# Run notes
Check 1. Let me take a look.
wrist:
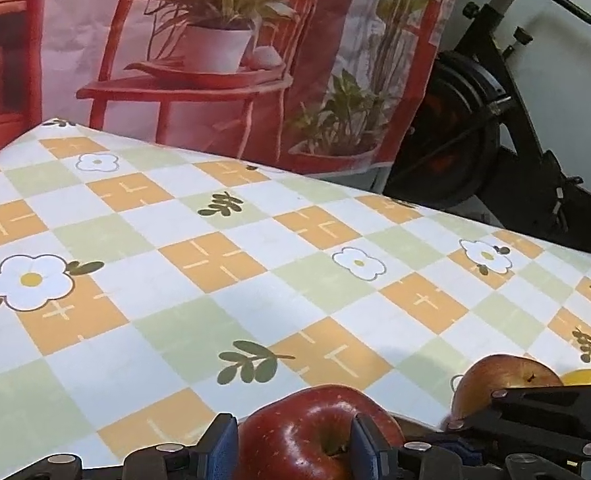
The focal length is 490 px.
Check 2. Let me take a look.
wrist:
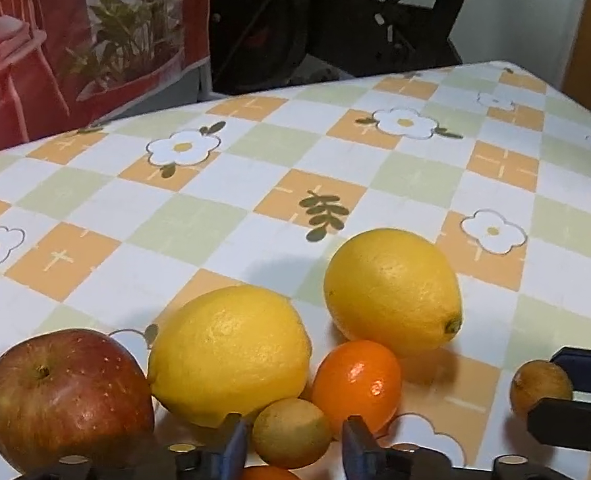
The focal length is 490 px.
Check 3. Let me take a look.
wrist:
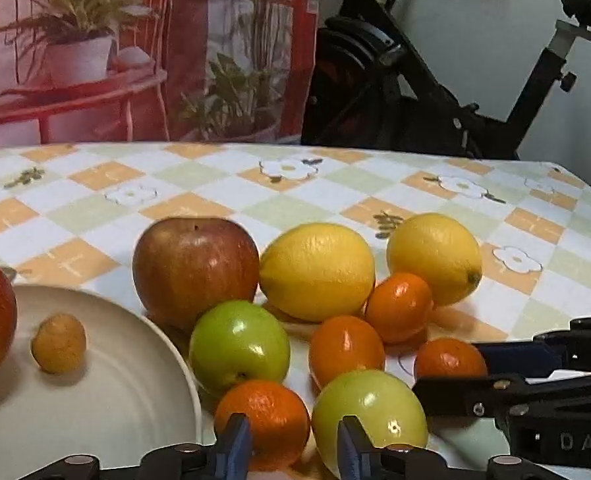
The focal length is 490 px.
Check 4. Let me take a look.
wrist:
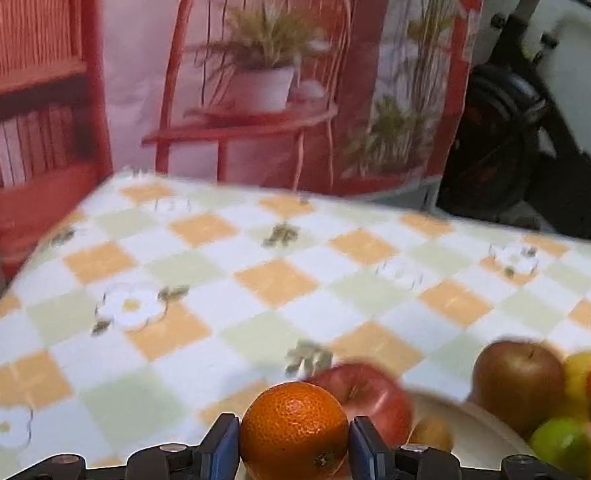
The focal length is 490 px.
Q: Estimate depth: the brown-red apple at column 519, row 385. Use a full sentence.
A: Relative to the camera, the brown-red apple at column 519, row 385 sits at a depth of 0.272 m.
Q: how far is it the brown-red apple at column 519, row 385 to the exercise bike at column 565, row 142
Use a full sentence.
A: As the crow flies, the brown-red apple at column 519, row 385 to the exercise bike at column 565, row 142 is 1.233 m.
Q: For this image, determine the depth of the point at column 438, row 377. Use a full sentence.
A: From the lens, the point at column 438, row 377 is about 0.341 m away.
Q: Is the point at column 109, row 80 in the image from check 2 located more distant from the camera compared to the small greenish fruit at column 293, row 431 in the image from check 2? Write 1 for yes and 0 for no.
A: 1
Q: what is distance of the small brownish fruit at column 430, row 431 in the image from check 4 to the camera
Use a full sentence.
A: The camera's distance to the small brownish fruit at column 430, row 431 in the image from check 4 comes out to 0.259 m.
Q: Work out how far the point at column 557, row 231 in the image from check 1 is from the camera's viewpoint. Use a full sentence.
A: The depth of the point at column 557, row 231 in the image from check 1 is 1.235 m.
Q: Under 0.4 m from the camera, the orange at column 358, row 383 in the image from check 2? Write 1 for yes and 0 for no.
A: 1
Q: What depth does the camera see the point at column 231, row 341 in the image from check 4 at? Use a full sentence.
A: The range from the camera to the point at column 231, row 341 in the image from check 4 is 0.351 m.
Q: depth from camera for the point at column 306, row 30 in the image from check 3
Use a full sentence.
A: The point at column 306, row 30 in the image from check 3 lies at roughly 1.304 m from the camera.
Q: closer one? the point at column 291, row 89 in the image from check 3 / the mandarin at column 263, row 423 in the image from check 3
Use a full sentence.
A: Between the point at column 291, row 89 in the image from check 3 and the mandarin at column 263, row 423 in the image from check 3, the lens is nearest to the mandarin at column 263, row 423 in the image from check 3.
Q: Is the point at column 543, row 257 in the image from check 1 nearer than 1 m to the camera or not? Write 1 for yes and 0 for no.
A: 1
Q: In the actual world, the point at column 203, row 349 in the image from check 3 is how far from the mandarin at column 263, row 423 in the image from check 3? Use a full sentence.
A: The distance of the point at column 203, row 349 in the image from check 3 from the mandarin at column 263, row 423 in the image from check 3 is about 0.046 m.
